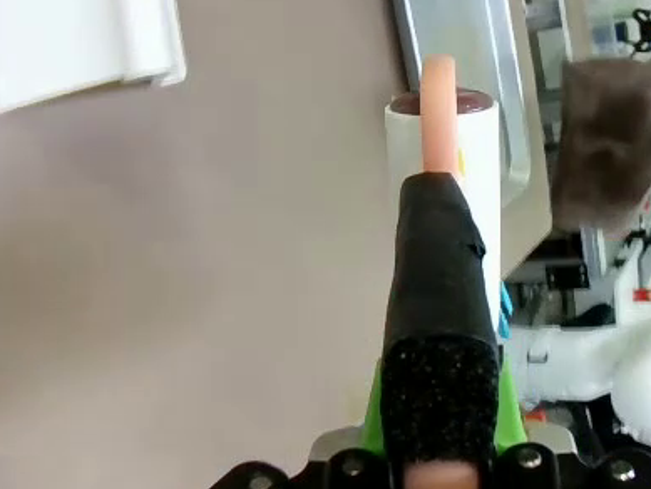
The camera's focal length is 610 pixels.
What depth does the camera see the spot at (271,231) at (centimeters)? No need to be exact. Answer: 48 centimeters
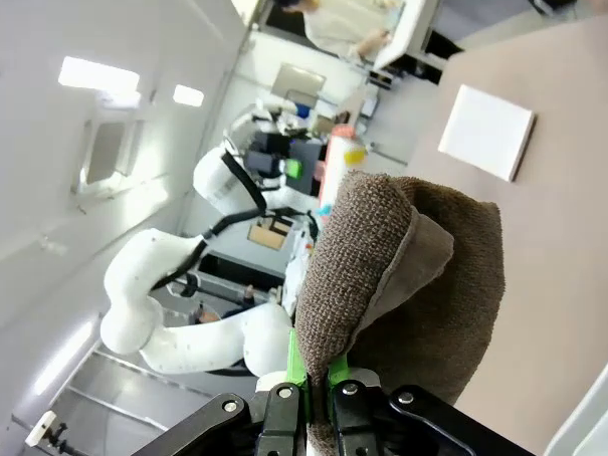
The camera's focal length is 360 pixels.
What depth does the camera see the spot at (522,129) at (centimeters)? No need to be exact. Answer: 42 centimeters
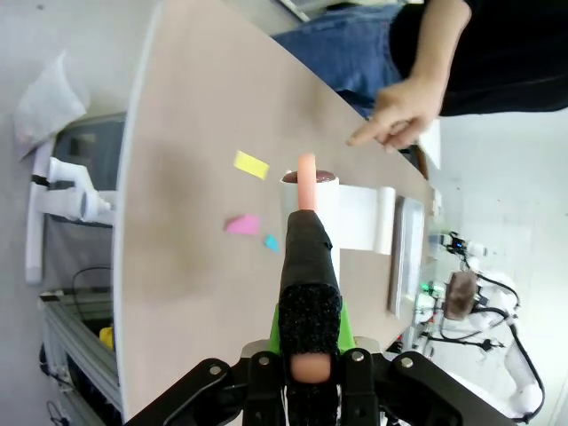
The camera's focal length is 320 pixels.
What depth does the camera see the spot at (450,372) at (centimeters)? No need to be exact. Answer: 325 centimeters
